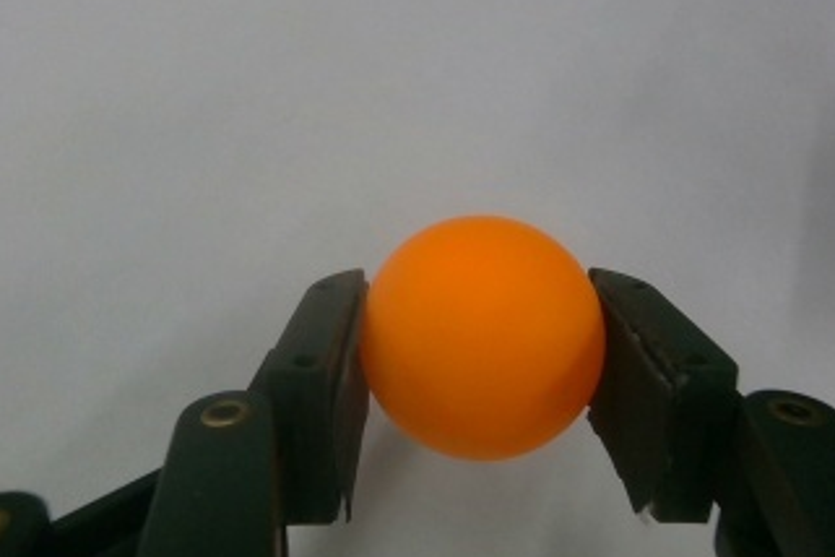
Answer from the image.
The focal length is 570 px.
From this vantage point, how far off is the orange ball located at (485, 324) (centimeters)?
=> approx. 6.9 centimeters
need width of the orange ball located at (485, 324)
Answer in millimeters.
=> approx. 34 millimeters
